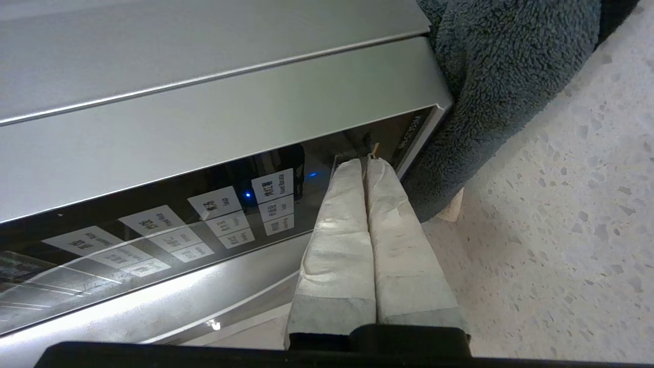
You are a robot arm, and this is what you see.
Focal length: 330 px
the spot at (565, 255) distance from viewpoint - 11.3 centimetres
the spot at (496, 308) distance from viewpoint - 15.9 centimetres
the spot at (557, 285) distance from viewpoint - 12.0 centimetres
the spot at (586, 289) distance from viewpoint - 11.0 centimetres
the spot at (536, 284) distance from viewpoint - 13.0 centimetres
